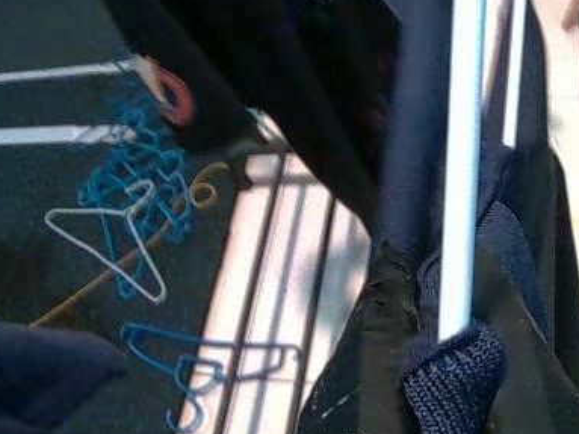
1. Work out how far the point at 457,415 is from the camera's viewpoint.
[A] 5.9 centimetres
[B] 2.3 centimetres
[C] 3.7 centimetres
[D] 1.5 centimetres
[A] 5.9 centimetres
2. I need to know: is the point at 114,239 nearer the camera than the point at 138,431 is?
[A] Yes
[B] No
[B] No
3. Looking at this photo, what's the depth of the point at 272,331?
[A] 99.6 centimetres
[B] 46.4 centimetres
[A] 99.6 centimetres
